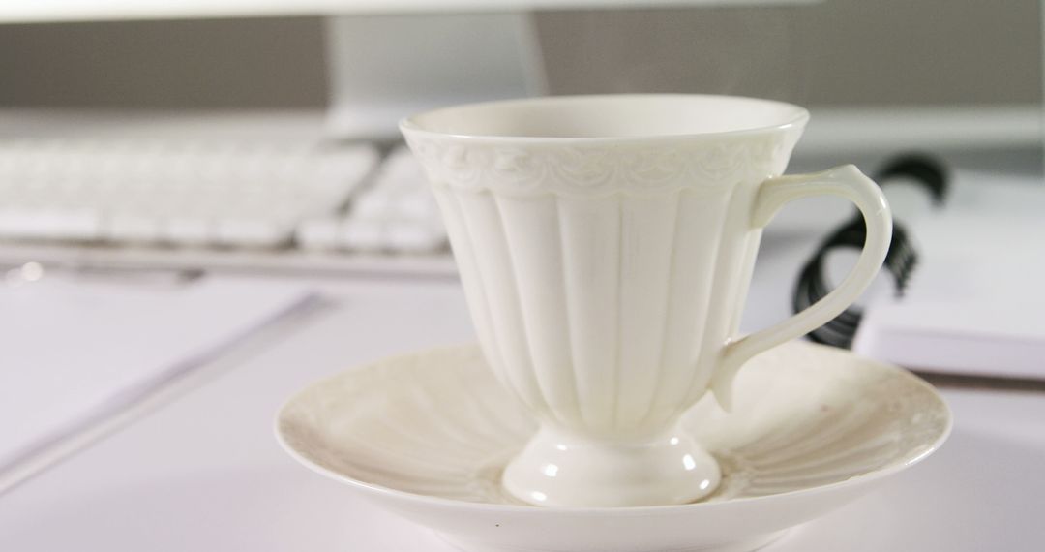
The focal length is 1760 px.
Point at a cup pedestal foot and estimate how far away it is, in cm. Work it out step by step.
Pixel: (612, 472)
Opposite edges: (505, 472), (720, 472)
Apparent size = 720 - 505 = 215 px
Physical size ≈ 4.9 cm
Depth = focal length * physical size / apparent size = 1760 * 4.9 / 215 = 40.1 cm
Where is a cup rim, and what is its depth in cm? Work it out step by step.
Pixel: (474, 137)
Opposite edges: (400, 125), (807, 115)
Apparent size = sqrt((807 - 400)^2 + (125 - 115)^2) = 407 px
Physical size ≈ 8.8 cm
Depth = focal length * physical size / apparent size = 1760 * 8.8 / 407 = 38.1 cm
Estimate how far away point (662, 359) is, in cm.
38.7
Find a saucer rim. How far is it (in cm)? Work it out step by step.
Pixel: (617, 508)
Opposite edges: (288, 450), (941, 445)
Apparent size = sqrt((941 - 288)^2 + (450 - 445)^2) = 653 px
Physical size ≈ 13.1 cm
Depth = focal length * physical size / apparent size = 1760 * 13.1 / 653 = 35.3 cm
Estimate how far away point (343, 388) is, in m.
0.433
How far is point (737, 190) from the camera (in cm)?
37.4
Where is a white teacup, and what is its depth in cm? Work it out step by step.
Pixel: (622, 271)
Opposite edges: (597, 505), (639, 95)
Apparent size = sqrt((639 - 597)^2 + (505 - 95)^2) = 412 px
Physical size ≈ 9.0 cm
Depth = focal length * physical size / apparent size = 1760 * 9.0 / 412 = 38.4 cm
